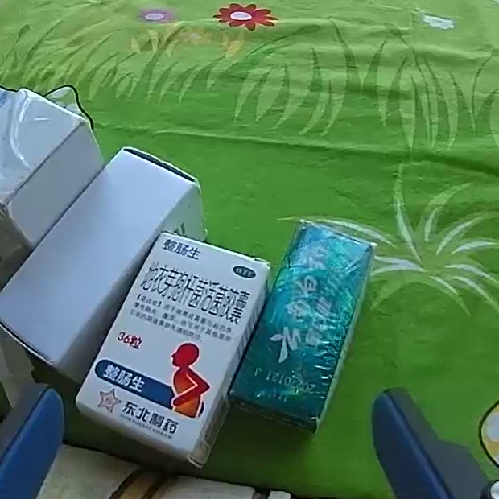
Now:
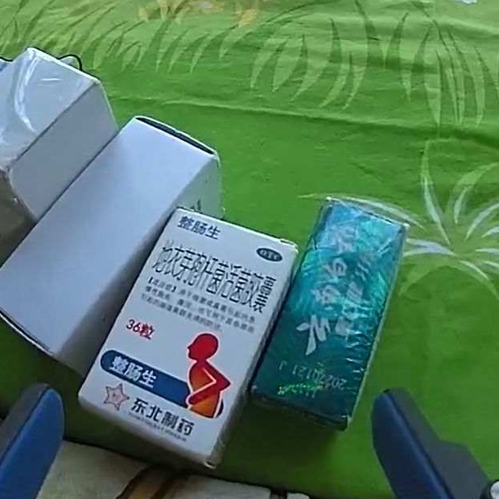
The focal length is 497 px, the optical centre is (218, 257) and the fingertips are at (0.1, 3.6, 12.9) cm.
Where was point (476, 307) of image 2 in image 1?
[445, 319]
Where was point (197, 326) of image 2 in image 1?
[180, 337]
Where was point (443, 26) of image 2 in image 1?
[419, 53]
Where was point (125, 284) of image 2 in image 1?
[116, 301]
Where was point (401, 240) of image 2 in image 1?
[369, 259]
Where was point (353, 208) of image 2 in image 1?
[325, 230]
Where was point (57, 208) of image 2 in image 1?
[52, 234]
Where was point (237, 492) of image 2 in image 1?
[223, 489]
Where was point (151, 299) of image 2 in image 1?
[139, 314]
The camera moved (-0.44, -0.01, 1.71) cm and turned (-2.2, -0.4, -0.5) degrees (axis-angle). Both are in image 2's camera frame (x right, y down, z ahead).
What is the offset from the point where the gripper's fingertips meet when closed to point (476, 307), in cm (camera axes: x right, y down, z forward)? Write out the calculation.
Same point in image 1: (445, 319)
Lens distortion: too large to triangulate
Depth ≈ 16.8 cm
Right of the camera ≈ 9.7 cm
Down from the camera ≈ 1.9 cm
Offset = (right, down, depth) − fingertips = (9.7, 1.9, 16.8) − (0.1, 3.6, 12.9) = (9.6, -1.7, 3.9) cm
Would the fingertips close on that exact spot? no
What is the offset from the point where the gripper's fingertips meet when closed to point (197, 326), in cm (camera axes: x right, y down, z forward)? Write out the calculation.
Same point in image 1: (180, 337)
Lens distortion: too large to triangulate
Depth ≈ 13.7 cm
Right of the camera = (x − centre x) × depth ÷ focal length = (197 − 218) × 13.7 ÷ 497 = -0.6 cm
Down from the camera = (y − centre y) × depth ÷ focal length = (326 − 257) × 13.7 ÷ 497 = 1.9 cm
Offset = (right, down, depth) − fingertips = (-0.6, 1.9, 13.7) − (0.1, 3.6, 12.9) = (-0.7, -1.7, 0.8) cm
Would the fingertips close on that exact spot? maybe
